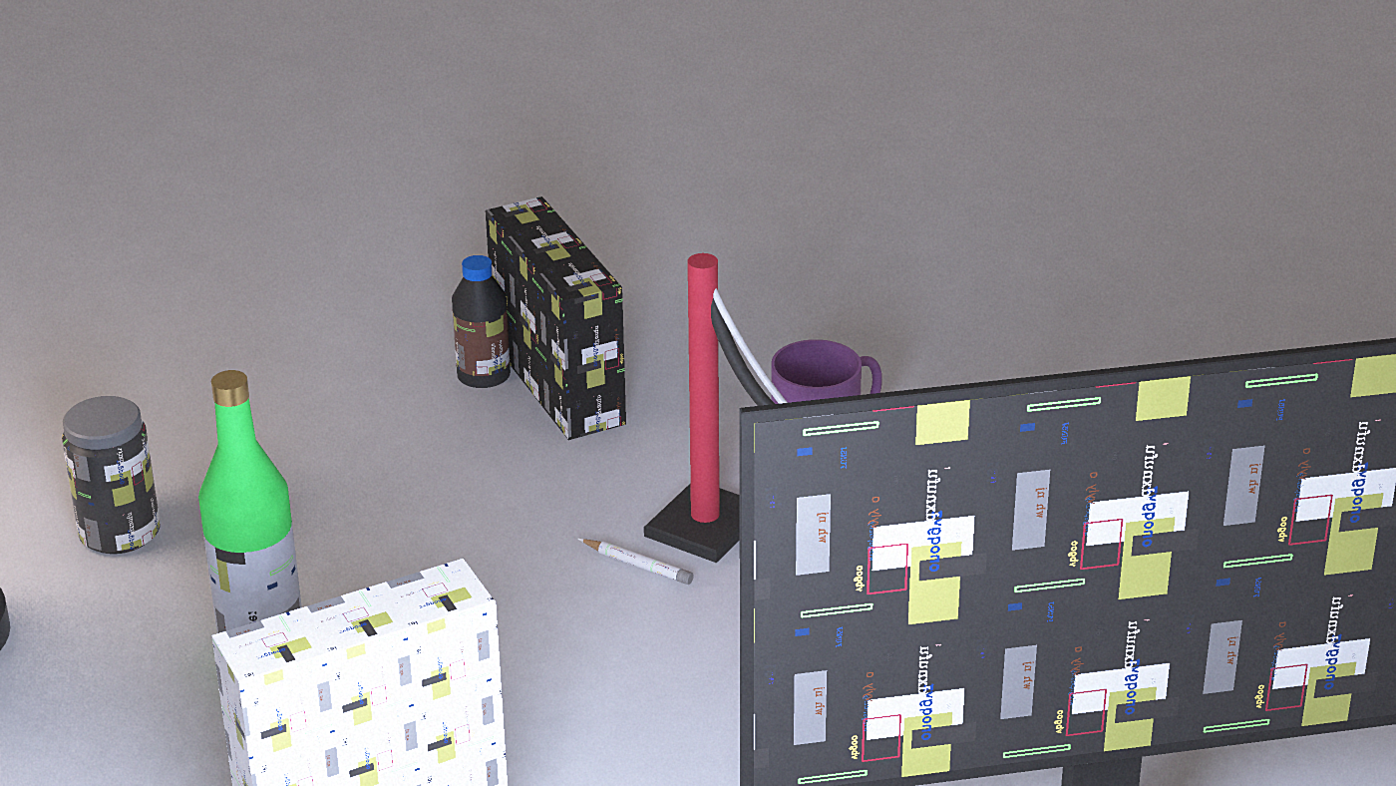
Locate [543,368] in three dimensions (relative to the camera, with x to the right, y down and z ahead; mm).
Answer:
(-155, -25, 2722)

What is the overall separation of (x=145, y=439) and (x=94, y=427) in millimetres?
50

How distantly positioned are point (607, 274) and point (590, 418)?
5.91 inches

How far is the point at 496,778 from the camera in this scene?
2094 mm

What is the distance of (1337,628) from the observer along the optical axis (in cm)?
205.8

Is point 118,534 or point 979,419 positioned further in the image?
point 118,534

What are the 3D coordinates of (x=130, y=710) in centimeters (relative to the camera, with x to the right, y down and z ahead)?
(-49.6, 27.8, 236.9)

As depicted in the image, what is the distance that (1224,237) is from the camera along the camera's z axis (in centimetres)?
302.9

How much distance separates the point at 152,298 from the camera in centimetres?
294.2

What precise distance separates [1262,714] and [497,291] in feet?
3.216

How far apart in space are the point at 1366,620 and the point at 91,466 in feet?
3.797

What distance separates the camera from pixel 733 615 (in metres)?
2.472

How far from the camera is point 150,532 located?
8.405ft

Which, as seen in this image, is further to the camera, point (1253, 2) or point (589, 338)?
point (1253, 2)

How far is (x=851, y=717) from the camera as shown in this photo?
2021 millimetres

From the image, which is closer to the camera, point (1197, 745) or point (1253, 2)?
point (1197, 745)

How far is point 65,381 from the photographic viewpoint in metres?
2.807
